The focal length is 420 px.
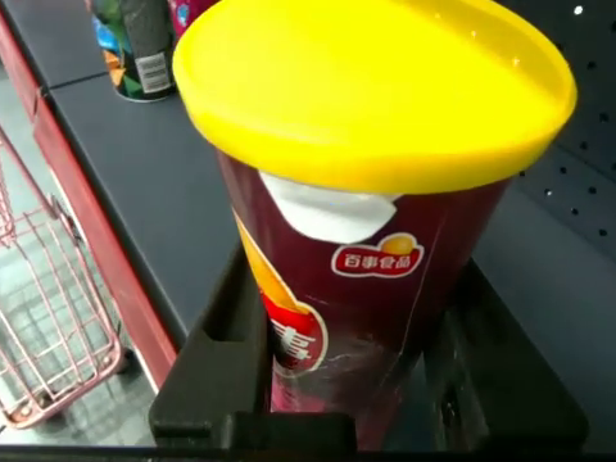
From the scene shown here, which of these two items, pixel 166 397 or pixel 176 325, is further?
pixel 176 325

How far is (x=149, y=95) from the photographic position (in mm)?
389

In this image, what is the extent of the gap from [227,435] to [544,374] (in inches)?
2.21

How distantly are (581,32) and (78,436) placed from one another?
119.7cm

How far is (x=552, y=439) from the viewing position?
6.7cm

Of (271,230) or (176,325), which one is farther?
(176,325)

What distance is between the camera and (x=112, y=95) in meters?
0.401

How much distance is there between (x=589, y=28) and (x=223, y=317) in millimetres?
306

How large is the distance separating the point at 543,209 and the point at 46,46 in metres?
0.508

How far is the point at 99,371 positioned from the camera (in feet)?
3.493

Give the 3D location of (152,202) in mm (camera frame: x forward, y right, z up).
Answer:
(319, -116, 22)

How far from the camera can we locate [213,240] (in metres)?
0.301

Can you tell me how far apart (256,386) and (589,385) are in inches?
10.29

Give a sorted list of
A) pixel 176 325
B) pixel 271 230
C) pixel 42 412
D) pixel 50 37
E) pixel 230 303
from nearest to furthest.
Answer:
pixel 271 230 < pixel 230 303 < pixel 176 325 < pixel 50 37 < pixel 42 412

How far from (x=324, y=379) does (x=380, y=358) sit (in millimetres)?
14

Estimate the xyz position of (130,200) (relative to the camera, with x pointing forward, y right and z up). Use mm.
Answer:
(318, -132, 22)

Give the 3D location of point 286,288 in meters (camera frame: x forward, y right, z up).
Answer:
(0.074, -0.003, -0.010)

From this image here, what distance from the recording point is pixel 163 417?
0.071 m

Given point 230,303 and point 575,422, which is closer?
point 575,422

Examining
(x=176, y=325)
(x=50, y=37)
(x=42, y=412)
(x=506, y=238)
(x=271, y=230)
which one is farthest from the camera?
(x=42, y=412)

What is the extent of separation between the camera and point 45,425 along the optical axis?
103.5cm

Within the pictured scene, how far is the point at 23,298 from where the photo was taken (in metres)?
1.219

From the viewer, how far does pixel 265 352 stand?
0.083 metres
